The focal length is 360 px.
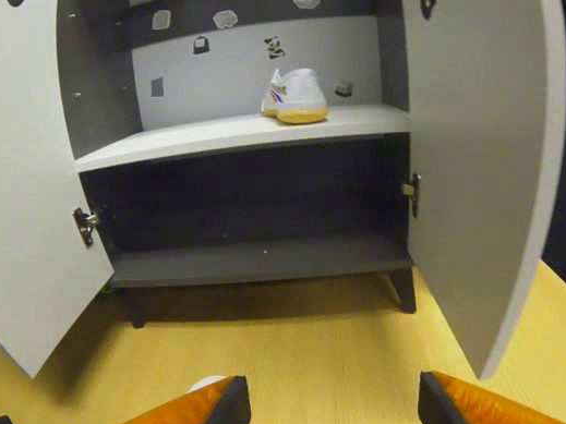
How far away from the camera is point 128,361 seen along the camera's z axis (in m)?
0.459

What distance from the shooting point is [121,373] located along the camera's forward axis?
43.5 cm

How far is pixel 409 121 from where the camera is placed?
0.383m

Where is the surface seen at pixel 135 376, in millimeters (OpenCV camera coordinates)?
(-225, 268, 429)

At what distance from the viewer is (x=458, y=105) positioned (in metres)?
0.248

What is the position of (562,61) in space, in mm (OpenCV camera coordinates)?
(141, -93, 122)

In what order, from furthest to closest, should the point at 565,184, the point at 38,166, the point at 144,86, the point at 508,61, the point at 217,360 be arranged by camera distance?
the point at 565,184 > the point at 144,86 > the point at 217,360 > the point at 38,166 > the point at 508,61

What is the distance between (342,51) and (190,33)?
0.307 m

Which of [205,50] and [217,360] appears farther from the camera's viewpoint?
[205,50]

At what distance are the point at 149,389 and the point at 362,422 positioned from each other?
0.954ft

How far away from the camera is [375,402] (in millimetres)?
357

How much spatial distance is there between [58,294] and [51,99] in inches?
11.20

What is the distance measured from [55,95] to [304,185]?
1.660 ft

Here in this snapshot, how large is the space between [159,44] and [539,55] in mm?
685

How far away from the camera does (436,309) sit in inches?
19.89

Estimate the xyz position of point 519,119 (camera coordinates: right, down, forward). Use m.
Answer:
(0.139, -0.066, 0.167)

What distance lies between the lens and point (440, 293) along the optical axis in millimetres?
343

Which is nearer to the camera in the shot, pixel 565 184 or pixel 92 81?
pixel 92 81

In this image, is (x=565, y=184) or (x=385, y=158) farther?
(x=565, y=184)

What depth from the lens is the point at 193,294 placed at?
61.8 centimetres

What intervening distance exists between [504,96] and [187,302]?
0.589 m

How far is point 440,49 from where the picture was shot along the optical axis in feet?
0.850

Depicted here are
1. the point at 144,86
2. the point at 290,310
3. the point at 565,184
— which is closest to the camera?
the point at 290,310
